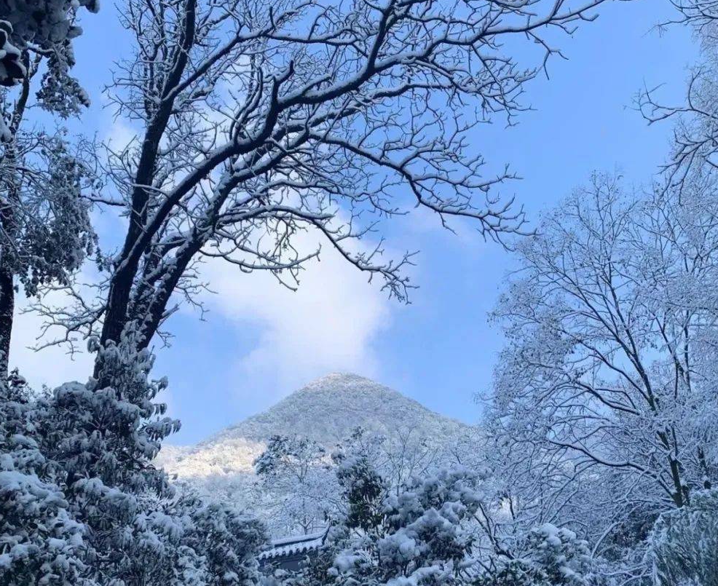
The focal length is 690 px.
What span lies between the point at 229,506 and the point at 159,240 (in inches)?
175

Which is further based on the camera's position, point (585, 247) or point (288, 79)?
point (585, 247)

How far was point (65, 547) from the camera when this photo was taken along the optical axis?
17.3 ft

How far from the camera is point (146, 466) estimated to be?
22.8 ft

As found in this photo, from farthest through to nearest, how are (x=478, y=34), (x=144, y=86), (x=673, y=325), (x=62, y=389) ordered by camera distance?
1. (x=673, y=325)
2. (x=144, y=86)
3. (x=478, y=34)
4. (x=62, y=389)

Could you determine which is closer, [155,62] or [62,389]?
[62,389]

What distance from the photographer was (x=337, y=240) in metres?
9.40

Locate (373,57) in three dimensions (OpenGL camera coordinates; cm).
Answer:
(17, 267, -778)

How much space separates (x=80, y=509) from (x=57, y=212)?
445 centimetres

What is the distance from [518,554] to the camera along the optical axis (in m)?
8.68

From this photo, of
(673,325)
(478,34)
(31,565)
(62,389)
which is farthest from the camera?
(673,325)

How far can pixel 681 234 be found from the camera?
12834 millimetres

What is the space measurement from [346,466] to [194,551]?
111 inches

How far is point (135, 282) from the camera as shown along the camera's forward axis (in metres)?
9.04

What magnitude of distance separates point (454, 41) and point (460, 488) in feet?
16.9

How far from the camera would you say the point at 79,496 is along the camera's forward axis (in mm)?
6238

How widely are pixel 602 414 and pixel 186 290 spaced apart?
25.7ft

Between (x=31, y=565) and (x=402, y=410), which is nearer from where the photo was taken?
(x=31, y=565)

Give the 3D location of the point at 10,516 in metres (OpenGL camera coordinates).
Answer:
(-2.68, -1.72, -5.31)

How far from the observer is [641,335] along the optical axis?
12577 mm

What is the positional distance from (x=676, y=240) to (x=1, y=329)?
11.6 m

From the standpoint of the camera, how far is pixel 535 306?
525 inches

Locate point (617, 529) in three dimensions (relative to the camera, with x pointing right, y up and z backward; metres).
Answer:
(5.02, -4.59, -13.27)
